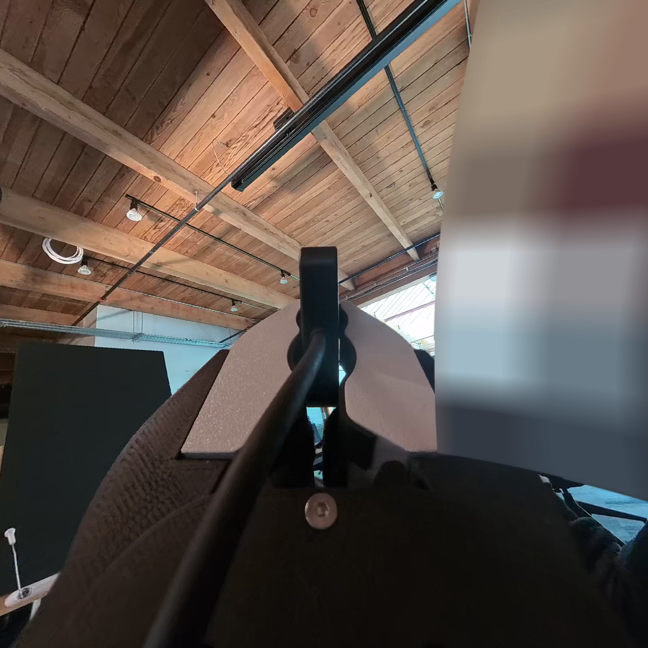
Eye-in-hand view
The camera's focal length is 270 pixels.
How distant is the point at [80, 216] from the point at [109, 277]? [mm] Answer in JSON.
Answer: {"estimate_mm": 1257}
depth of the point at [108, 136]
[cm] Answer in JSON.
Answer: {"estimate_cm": 200.3}
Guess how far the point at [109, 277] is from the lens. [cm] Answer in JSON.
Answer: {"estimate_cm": 384.4}
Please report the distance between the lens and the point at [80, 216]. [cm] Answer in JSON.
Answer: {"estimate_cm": 279.8}
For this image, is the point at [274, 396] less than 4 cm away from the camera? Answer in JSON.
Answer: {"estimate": false}
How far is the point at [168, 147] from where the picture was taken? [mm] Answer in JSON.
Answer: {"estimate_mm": 2348}
